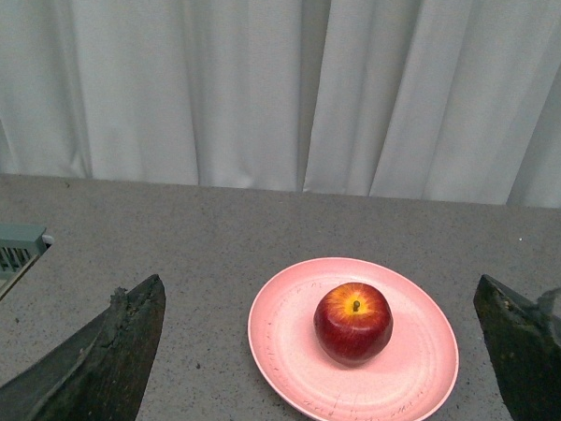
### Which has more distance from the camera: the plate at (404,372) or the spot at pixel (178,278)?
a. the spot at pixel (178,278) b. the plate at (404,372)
a.

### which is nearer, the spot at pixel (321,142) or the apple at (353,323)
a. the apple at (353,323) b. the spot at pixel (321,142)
a.

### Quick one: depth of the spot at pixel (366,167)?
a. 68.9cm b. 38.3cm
a.

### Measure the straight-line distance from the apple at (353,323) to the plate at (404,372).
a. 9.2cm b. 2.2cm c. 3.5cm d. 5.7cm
a.

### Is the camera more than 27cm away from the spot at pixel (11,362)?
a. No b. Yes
b.

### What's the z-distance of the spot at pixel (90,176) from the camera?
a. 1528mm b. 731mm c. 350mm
b.

